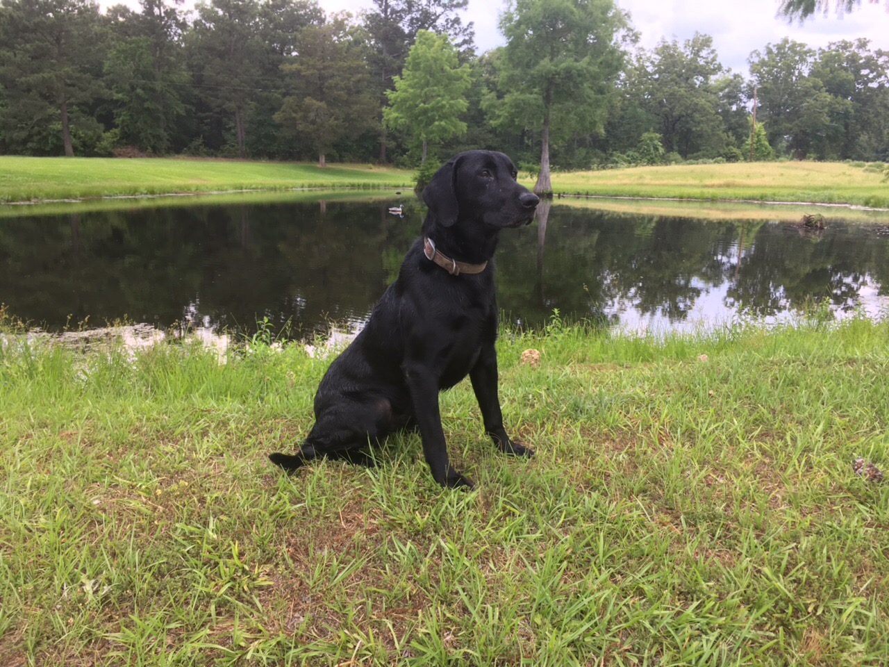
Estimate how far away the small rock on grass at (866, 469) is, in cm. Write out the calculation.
Endpoints: (852, 464), (883, 477)
Real span ~ 16.5 cm
Span in pixels = sqrt((883 - 852)**2 + (477 - 464)**2) = 34 px
Focal length ~ 530 px
Distance = focal length * real span / span in pixels = 530 * 16.5 / 34 = 257.2 cm
